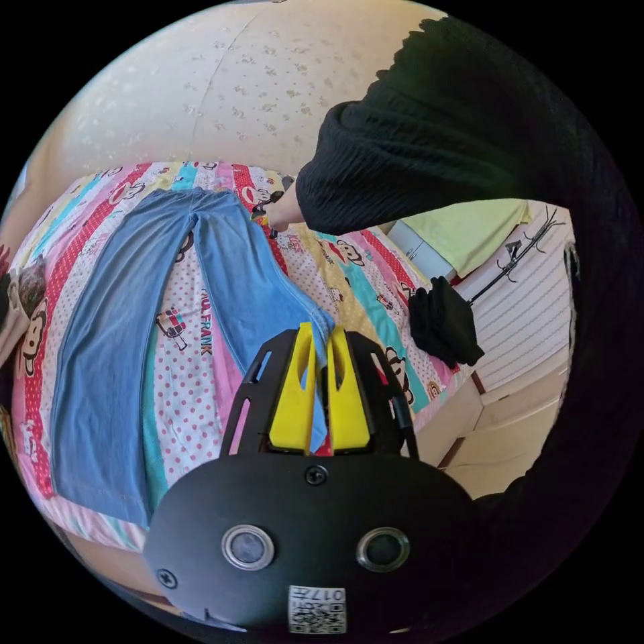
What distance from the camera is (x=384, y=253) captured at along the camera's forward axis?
2.648ft

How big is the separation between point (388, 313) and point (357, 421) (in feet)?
1.711

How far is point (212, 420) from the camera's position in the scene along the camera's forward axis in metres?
0.218

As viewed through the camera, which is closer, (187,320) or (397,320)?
(187,320)

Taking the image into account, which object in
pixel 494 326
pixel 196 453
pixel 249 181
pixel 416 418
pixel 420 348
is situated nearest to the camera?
pixel 196 453

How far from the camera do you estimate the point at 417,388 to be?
42.7 cm

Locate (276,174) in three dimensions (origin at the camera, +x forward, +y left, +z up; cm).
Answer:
(90.0, 29.1, 93.2)

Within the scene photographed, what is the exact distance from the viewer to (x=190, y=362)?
25.2cm

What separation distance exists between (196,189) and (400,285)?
0.883 metres

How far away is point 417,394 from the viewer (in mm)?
416

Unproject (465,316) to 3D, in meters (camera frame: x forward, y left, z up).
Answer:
(0.558, -0.499, 0.043)

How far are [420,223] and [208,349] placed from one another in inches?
75.53

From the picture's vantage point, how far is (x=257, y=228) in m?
0.499

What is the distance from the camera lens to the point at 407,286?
2.410 feet

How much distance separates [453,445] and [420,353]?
1230 mm

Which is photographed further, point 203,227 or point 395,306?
point 395,306

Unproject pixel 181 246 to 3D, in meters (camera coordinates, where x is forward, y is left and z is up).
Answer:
(0.346, 0.336, 0.194)

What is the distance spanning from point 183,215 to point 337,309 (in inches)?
20.83

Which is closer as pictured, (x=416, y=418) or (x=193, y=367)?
(x=193, y=367)

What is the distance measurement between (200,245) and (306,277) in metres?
0.280

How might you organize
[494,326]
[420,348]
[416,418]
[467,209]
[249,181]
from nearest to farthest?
[416,418], [420,348], [249,181], [467,209], [494,326]

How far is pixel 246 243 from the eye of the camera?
44.8 centimetres

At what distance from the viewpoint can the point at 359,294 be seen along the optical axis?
0.546 metres
